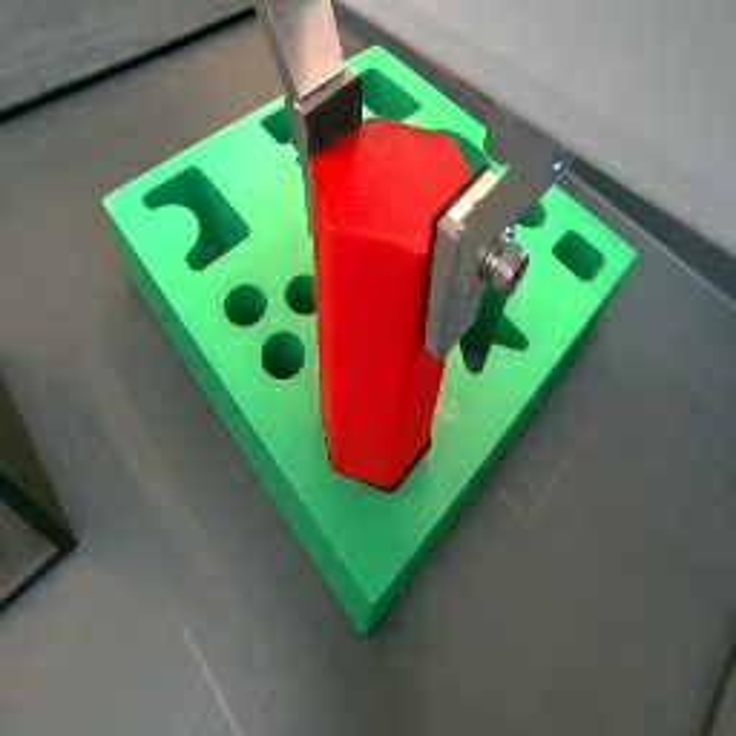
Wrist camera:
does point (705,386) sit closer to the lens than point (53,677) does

No

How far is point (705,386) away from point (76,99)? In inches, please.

Estimated: 19.8in.

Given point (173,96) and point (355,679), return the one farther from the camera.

Point (173,96) is deeper.

